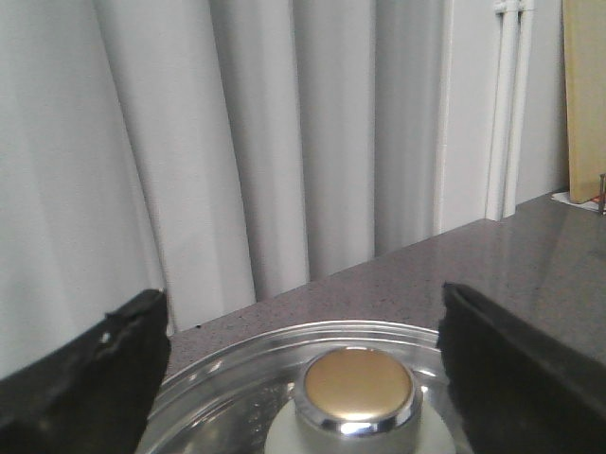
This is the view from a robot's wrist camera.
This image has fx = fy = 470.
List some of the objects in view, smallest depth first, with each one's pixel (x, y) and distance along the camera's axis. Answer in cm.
1. white bottle: [347, 400]; 16.4 cm
2. round metal tray: [227, 401]; 27.0 cm
3. white curtain: [225, 156]; 54.0 cm
4. white pipe: [521, 92]; 78.6 cm
5. wooden board: [584, 21]; 82.3 cm
6. white pipe: [493, 201]; 83.9 cm

